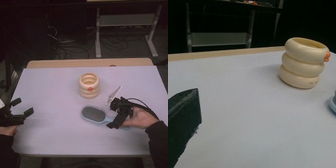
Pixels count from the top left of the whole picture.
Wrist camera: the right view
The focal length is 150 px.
**Quick check: the ringed holder at (304, 63) wider than 41 mm? (Y/N)**
Y.

**Quick one: depth of the ringed holder at (304, 63)? (Unit: millimetres)**
Depth: 329 mm.

